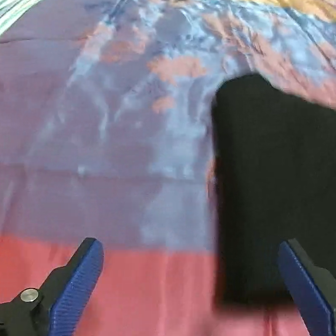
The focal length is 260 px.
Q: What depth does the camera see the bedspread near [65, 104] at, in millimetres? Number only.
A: 272
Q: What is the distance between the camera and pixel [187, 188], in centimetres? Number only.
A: 22.1
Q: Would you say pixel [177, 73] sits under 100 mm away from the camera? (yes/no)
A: no
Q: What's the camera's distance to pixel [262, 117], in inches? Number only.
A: 9.9
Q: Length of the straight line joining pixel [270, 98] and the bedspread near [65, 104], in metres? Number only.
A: 0.230
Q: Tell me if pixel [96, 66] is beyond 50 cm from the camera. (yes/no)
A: no
